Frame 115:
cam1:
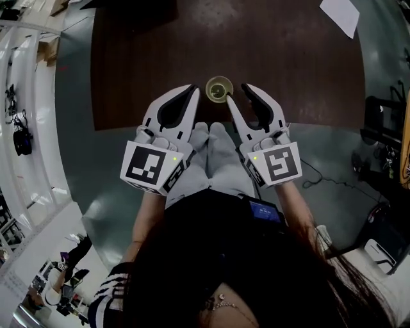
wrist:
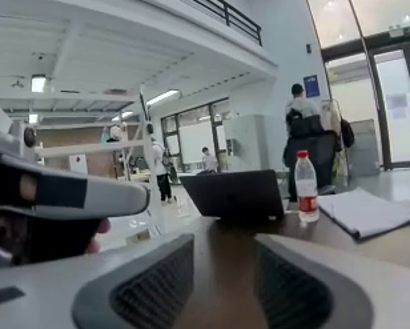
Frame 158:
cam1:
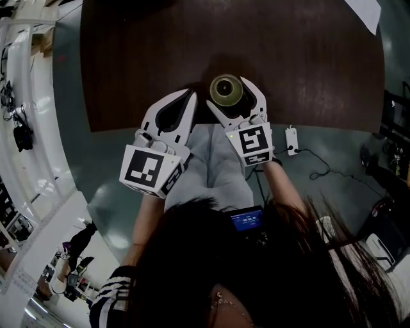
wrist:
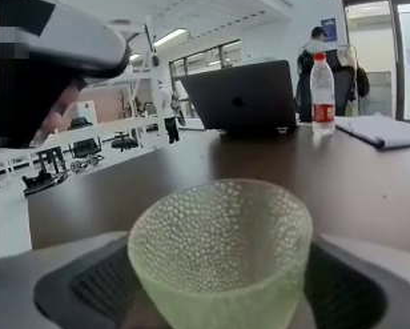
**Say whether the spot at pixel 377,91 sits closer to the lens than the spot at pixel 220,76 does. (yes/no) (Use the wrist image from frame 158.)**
No.

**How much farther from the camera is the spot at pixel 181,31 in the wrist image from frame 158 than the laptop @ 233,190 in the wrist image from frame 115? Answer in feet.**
9.0 feet.

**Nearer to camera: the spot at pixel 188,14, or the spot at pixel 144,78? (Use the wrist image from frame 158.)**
The spot at pixel 144,78.

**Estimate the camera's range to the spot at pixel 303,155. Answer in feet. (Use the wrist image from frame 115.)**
1.9 feet.

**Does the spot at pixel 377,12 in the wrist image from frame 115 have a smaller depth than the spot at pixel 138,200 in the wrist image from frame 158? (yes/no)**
No.

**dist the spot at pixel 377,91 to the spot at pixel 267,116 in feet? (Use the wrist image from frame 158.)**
12.2 feet.

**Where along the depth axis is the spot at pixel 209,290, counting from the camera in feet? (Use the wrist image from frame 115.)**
1.3 feet.

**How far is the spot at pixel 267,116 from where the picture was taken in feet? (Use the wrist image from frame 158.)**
1.8 feet.

